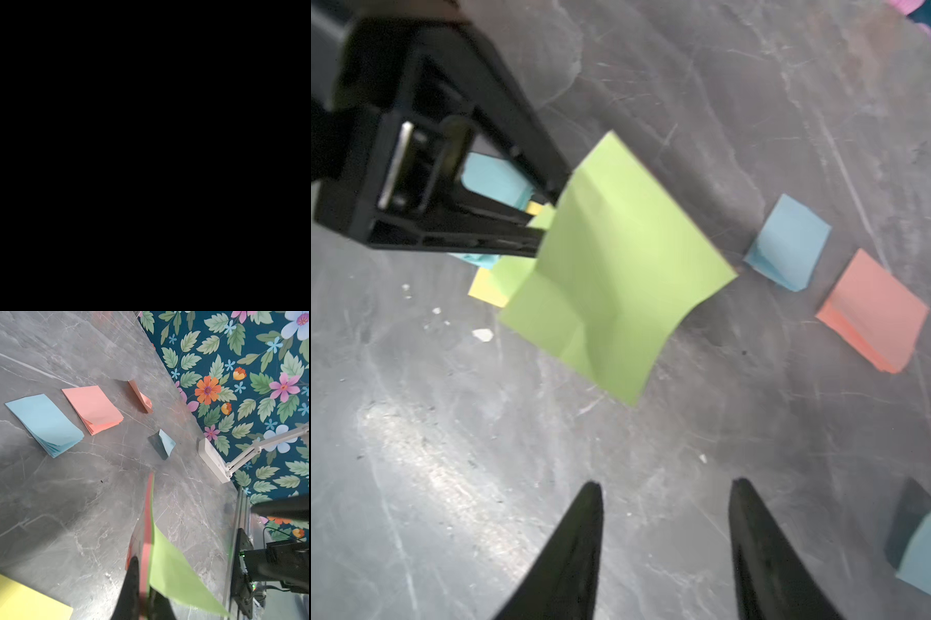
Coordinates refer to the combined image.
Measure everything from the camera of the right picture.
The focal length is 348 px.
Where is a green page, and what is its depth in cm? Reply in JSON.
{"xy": [612, 278], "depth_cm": 13.5}
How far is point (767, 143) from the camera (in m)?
0.317
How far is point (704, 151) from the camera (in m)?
0.306
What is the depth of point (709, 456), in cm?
24.9
